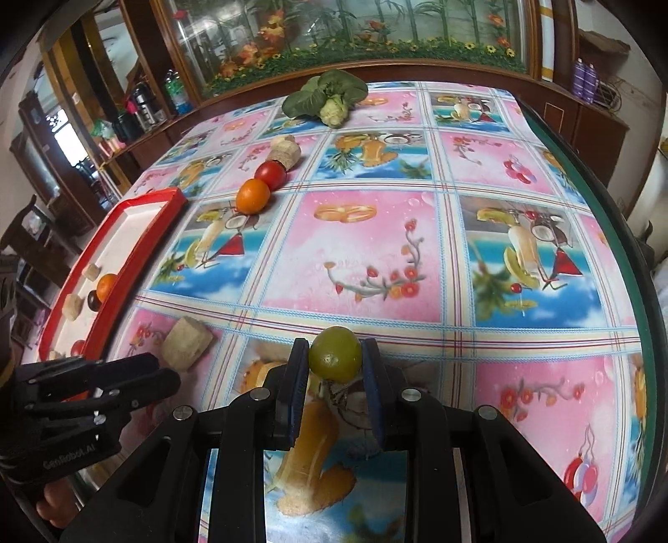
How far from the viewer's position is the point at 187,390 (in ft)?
0.476

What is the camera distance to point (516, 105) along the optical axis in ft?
0.933

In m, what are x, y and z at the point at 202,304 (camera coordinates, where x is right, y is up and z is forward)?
(-0.104, -0.020, 0.187)

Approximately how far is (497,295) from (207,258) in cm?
23.7

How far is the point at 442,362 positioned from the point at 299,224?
0.511 feet

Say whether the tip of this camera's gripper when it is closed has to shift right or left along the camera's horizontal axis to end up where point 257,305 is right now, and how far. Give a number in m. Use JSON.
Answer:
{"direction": "left", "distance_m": 0.054}

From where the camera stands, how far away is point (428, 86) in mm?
344

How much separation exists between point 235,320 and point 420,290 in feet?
0.418

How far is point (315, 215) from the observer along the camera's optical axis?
217 mm

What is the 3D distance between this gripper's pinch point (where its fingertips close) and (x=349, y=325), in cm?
2.8

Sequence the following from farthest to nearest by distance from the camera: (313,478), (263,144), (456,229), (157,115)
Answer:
(157,115)
(263,144)
(456,229)
(313,478)

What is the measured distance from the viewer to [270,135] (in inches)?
14.36

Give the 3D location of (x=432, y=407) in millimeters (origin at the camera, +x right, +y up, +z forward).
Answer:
(30, -39, 67)

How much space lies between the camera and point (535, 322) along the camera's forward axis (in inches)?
4.90

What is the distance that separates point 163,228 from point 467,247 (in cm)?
30.4

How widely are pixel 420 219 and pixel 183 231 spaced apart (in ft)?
0.813

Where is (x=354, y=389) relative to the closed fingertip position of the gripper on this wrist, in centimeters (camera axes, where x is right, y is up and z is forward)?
(1.1, -2.4, 0.2)

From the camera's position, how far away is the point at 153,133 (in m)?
1.058

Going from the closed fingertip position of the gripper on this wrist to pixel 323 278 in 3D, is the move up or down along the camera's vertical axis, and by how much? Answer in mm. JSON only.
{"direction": "up", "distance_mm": 37}

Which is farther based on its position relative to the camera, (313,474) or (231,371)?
(231,371)

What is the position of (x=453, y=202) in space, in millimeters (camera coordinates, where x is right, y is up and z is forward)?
(104, 66, 196)

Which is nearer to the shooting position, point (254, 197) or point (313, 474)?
point (313, 474)

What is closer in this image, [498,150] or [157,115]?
[498,150]

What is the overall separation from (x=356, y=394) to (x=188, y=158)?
50.6cm

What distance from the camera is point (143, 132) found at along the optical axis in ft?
3.803

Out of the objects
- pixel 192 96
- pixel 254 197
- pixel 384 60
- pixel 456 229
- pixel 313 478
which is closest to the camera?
pixel 313 478

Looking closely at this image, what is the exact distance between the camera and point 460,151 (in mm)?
243
